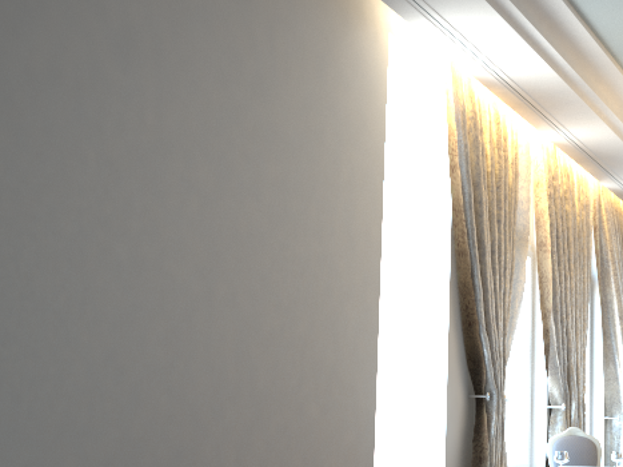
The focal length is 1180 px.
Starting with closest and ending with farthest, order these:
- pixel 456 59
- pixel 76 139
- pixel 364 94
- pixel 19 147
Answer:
pixel 19 147 < pixel 76 139 < pixel 364 94 < pixel 456 59

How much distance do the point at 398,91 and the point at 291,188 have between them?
10.4 feet

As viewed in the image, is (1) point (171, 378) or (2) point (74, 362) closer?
(2) point (74, 362)

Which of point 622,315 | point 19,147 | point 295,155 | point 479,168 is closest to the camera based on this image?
point 19,147

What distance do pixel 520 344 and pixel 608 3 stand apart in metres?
4.60

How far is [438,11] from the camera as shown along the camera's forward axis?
8376 millimetres

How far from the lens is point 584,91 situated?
33.7ft

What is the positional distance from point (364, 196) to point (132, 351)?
9.50ft

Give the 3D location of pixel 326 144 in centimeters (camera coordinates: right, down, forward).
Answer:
(10, -59, 787)

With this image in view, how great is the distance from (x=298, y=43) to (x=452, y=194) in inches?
108

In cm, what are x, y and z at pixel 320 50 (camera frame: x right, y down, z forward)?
(6, -121, 786)

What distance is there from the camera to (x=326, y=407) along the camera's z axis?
7717 millimetres

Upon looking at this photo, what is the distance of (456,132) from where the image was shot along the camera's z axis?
9.94 metres

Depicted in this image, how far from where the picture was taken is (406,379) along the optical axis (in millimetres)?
9807

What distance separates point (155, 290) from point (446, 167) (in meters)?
4.41

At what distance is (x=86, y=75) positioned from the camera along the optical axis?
5.67 meters

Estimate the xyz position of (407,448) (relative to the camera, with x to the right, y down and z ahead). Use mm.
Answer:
(792, 1774, 9698)

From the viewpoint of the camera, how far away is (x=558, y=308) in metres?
12.0

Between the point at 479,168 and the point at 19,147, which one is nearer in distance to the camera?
the point at 19,147

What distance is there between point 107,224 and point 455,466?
493 cm

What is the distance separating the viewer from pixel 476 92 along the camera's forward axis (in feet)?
33.7

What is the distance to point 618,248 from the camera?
14.1 meters

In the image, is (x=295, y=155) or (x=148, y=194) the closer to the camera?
(x=148, y=194)
